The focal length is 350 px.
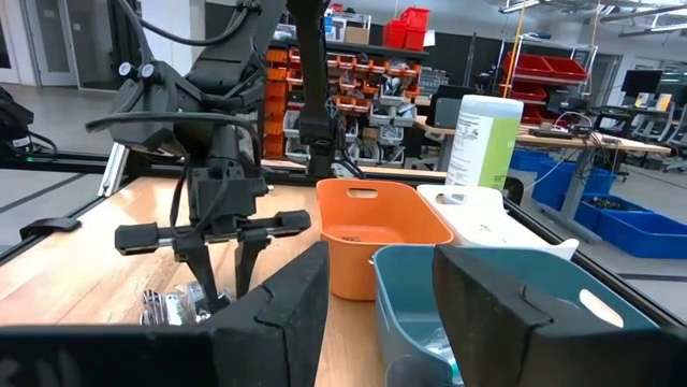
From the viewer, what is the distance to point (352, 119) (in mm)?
2390

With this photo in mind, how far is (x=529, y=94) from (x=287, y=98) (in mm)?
2198

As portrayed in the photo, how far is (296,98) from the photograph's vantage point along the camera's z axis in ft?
8.357

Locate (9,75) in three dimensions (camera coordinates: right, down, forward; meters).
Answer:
(-4.185, -1.481, 4.295)

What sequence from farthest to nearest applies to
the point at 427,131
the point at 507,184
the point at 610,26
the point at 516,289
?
the point at 610,26, the point at 427,131, the point at 507,184, the point at 516,289

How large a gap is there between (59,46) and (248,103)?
5.711 m

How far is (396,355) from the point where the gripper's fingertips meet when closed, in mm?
163

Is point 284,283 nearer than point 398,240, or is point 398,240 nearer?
point 284,283

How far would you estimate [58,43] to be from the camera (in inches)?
173.48

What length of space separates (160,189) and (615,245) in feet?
10.486

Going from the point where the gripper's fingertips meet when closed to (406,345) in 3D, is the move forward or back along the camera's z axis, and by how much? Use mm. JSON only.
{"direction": "forward", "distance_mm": 114}

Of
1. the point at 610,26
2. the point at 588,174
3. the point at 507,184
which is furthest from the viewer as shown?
the point at 610,26

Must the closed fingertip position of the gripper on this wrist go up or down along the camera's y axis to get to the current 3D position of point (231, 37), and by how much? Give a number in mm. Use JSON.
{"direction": "up", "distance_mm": 188}

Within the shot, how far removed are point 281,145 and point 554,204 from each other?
2559mm

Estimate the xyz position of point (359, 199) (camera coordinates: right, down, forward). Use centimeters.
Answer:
(2.1, 0.7, 53.7)

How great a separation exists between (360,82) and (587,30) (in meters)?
3.793

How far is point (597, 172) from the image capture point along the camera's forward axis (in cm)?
305.7

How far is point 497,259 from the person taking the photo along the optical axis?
355 millimetres

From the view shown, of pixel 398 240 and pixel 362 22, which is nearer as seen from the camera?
pixel 398 240

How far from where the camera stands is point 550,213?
3.191 meters

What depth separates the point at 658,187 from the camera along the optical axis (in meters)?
4.008

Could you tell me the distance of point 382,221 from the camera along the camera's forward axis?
0.549 meters

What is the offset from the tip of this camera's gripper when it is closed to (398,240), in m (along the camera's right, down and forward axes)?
(0.070, 0.049, 0.415)

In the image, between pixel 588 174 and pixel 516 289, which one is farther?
pixel 588 174

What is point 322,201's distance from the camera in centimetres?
52.1

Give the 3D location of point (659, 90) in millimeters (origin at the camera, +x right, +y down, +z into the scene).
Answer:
(3739, -1238, 4100)

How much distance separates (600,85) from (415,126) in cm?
378.4
